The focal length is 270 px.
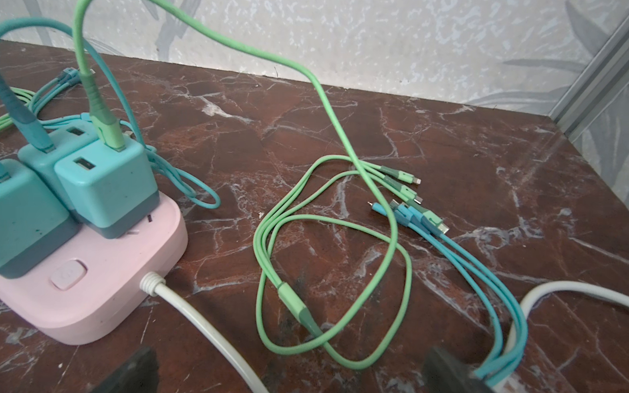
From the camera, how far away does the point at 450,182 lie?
0.943 ft

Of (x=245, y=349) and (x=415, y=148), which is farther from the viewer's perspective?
(x=415, y=148)

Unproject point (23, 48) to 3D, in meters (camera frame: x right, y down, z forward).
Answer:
(-0.440, -0.209, 0.371)

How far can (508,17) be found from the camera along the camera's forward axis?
1.220 ft

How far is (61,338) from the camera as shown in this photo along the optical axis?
0.433 feet

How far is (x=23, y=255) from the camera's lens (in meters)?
0.13

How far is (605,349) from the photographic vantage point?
0.19 meters

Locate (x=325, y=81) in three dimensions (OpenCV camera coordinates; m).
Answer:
(0.014, -0.168, 0.435)

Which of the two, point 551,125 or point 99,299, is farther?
point 551,125

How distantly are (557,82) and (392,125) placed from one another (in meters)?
0.26

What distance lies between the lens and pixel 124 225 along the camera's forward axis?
0.506ft

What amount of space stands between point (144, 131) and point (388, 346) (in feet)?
0.97

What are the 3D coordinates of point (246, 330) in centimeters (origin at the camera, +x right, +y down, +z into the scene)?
(-4.3, 7.9, 16.4)

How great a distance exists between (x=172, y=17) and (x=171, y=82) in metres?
0.11

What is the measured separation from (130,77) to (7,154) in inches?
6.57

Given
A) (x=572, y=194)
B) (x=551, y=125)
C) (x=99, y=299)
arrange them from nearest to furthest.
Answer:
(x=99, y=299) < (x=572, y=194) < (x=551, y=125)

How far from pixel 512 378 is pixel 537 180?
21.3 cm

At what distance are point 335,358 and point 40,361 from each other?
0.17 meters

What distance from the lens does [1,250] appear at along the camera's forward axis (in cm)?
11.9

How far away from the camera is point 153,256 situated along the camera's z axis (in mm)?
157

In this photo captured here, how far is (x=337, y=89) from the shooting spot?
1.276 feet

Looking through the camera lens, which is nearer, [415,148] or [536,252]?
[536,252]

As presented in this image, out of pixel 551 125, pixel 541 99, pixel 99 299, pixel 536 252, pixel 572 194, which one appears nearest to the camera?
pixel 99 299
